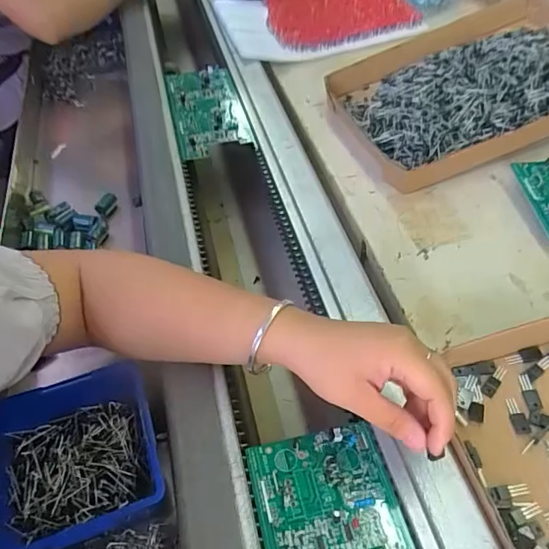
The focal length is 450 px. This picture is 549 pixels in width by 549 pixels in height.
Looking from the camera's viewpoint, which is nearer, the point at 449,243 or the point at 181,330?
the point at 181,330

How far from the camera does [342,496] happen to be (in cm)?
29.9

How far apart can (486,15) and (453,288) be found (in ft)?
1.496

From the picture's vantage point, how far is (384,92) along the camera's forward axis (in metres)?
0.628

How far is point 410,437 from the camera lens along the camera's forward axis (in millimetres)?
263

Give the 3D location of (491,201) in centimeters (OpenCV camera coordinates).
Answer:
(23.3, -7.6, 49.5)

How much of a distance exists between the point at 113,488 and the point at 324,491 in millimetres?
163

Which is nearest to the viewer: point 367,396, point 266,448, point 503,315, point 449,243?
point 367,396

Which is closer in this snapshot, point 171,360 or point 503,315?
point 171,360

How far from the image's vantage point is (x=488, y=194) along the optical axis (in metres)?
0.503

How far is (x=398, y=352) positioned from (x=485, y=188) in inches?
12.71

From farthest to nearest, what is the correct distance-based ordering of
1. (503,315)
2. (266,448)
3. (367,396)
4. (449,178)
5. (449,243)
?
(449,178), (449,243), (503,315), (266,448), (367,396)

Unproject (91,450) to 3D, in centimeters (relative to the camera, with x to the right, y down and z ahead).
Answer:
(-14.5, 14.0, 34.6)

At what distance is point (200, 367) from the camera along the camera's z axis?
0.356 metres

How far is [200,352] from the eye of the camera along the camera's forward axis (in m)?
0.337

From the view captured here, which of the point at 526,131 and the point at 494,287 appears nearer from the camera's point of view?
the point at 494,287

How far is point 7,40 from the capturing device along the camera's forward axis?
36.01 inches

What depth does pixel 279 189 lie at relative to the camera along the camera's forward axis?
51.8 centimetres

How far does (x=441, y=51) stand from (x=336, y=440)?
1.803 feet

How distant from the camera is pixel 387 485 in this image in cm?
30.5

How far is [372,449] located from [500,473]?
0.089m

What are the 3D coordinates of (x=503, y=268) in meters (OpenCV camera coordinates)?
(0.217, -0.004, 0.430)

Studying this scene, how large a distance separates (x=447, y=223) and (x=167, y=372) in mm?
325
